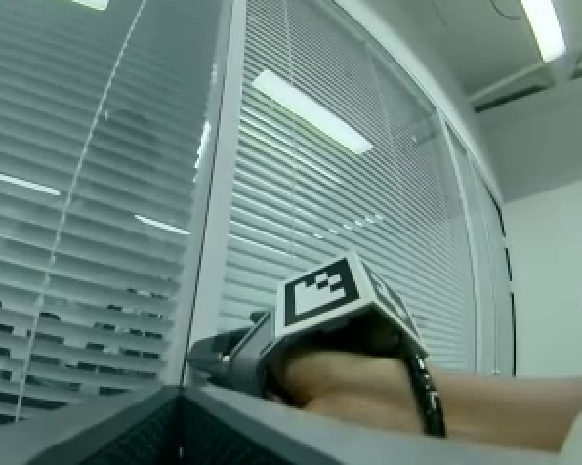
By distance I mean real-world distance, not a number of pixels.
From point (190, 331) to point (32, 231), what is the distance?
19.7 cm

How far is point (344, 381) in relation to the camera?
163 millimetres

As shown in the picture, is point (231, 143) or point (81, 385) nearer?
point (81, 385)

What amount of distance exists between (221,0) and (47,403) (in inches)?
29.35

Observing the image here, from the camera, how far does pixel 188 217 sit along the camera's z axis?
344 mm

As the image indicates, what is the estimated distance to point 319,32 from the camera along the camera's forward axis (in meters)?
0.81

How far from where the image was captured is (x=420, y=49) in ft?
5.63

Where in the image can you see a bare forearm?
[514, 407]

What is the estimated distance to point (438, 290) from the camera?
862 millimetres

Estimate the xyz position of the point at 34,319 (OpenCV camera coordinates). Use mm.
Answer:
(-230, 82, 194)

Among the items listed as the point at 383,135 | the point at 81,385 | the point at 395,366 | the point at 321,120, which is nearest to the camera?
the point at 395,366

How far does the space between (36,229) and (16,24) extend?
294 mm

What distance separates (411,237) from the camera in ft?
2.62

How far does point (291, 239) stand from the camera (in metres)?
0.47

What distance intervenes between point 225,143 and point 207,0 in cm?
36.6

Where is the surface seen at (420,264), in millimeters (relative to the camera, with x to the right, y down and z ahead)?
(346, 81, 806)

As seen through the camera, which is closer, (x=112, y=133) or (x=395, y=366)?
(x=395, y=366)

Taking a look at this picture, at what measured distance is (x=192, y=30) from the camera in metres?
0.44
